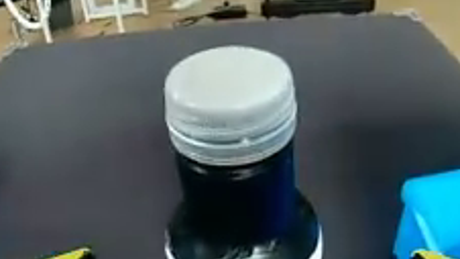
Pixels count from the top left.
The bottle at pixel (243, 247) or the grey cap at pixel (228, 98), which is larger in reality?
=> The bottle
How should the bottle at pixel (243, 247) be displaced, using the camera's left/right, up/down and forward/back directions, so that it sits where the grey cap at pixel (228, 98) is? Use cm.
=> Left: 0.2 cm; up: 5.0 cm; back: 2.2 cm
